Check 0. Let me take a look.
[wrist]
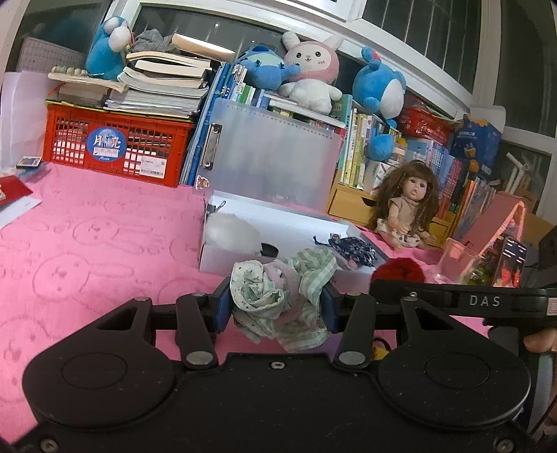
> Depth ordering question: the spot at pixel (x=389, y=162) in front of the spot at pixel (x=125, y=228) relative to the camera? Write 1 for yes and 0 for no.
0
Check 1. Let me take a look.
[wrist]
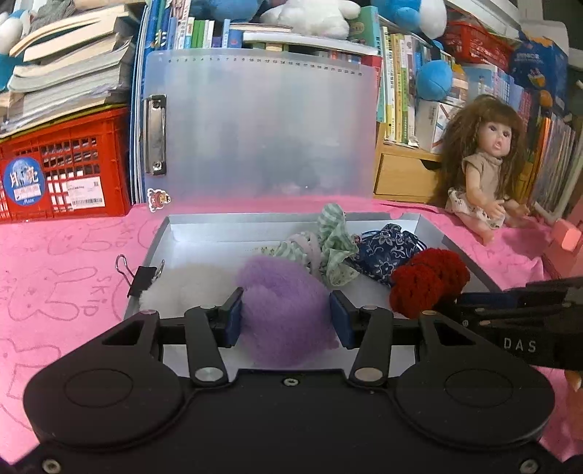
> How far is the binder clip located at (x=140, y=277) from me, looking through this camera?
17.5 centimeters
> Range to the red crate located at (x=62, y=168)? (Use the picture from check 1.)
27.3 centimeters
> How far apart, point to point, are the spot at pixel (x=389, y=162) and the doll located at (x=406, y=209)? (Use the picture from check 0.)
15.1 centimeters
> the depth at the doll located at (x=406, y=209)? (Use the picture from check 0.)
63.1 centimeters
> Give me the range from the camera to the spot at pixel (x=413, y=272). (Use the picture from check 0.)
19.2 centimeters
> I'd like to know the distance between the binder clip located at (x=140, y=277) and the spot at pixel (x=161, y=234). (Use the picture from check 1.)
7.2 centimeters
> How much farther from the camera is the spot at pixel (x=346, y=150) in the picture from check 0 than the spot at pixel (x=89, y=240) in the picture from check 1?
44.2 centimeters
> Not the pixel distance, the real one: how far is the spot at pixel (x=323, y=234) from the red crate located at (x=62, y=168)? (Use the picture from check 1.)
36.0 centimeters
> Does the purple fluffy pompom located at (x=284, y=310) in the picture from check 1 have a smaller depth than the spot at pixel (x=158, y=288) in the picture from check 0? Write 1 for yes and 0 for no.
1
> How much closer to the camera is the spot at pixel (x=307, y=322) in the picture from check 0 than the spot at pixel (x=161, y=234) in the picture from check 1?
10.9 centimeters
